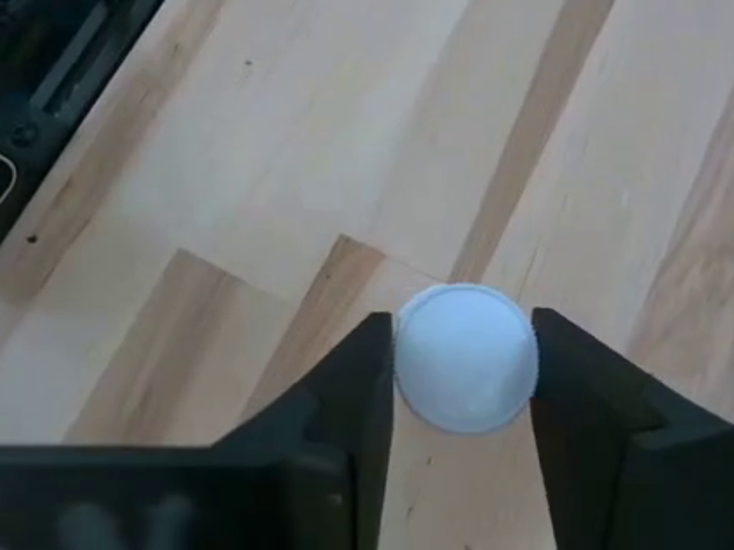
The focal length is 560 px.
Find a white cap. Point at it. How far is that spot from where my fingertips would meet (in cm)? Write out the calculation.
Where the fingertips would meet: at (443, 335), depth ≈ 10.9 cm
White cap: at (465, 357), depth ≈ 9.6 cm
Ahead = object depth - fingertip depth = 9.6 - 10.9 = -1.3 cm
Right of the fingertips ≈ 0.2 cm
Down from the fingertips ≈ 0.2 cm
Straight-line distance = sqrt(ahead^2 + right^2 + down^2) = sqrt((-1.3)^2 + 0.2^2 + 0.2^2) = 1.3 cm
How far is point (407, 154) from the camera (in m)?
0.176
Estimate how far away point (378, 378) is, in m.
0.083
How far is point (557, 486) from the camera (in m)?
0.083
